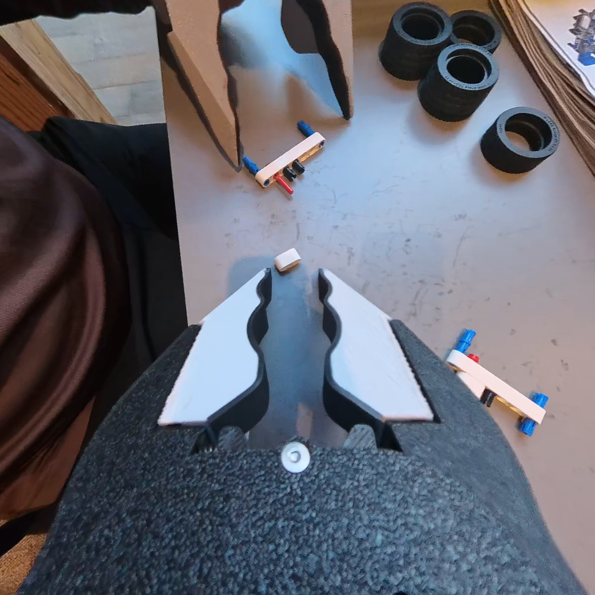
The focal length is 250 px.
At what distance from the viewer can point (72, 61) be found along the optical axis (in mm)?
1046

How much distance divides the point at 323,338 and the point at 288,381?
0.103ft

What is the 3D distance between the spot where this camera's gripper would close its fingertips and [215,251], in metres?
0.054

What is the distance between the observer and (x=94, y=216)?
233mm

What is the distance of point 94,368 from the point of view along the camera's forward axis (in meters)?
0.208

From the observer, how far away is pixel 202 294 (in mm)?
152

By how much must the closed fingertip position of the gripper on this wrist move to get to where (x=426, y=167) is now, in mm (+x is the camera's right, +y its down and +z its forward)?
(91, -77, 22)

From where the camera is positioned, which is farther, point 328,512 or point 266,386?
point 266,386

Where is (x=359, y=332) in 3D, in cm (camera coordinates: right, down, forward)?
(2.2, 1.3, 9.1)

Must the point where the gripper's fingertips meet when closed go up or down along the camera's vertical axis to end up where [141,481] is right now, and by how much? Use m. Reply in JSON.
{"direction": "down", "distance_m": 0.051}

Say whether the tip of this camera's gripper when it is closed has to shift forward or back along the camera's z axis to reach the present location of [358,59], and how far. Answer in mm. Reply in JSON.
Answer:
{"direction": "forward", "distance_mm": 42}

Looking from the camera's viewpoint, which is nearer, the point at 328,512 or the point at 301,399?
the point at 328,512

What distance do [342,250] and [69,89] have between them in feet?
2.861

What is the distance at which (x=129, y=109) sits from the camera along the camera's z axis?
999 millimetres

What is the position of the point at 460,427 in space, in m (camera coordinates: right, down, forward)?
(0.040, 0.032, 0.061)

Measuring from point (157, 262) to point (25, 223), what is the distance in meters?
0.095

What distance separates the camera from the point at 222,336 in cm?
8.8

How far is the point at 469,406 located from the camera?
6.6cm

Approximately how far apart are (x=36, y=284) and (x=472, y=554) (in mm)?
251

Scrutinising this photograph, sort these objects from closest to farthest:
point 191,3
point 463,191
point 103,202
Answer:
point 191,3
point 463,191
point 103,202

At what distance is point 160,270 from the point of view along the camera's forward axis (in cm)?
25.2

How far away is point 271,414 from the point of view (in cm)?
13.7

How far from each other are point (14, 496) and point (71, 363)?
4.54 inches

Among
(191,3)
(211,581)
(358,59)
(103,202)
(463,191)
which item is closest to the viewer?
(211,581)

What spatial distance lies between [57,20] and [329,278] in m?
1.888

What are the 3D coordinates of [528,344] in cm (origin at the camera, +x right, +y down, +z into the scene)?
(13.7, 2.8, 14.8)

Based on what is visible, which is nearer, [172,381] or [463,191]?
[172,381]
